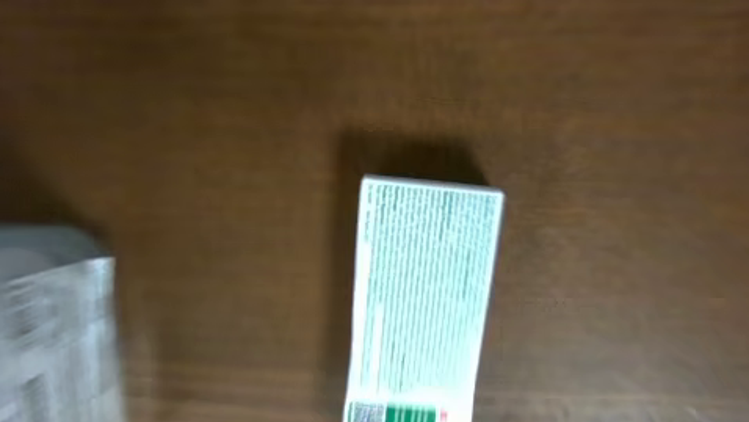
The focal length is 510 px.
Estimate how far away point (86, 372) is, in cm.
19.9
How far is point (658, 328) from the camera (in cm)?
21.3
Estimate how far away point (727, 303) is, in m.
0.209
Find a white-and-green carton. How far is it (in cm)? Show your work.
Position in the image: (428, 221)
Endpoints: (352, 329), (479, 343)
Size in the image = sqrt((479 - 352)^2 + (343 - 329)^2) = 128 px
Physical size: about 4.8 cm
Distance = focal length * physical size / size in the image = 510 * 4.8 / 128 = 19.1 cm
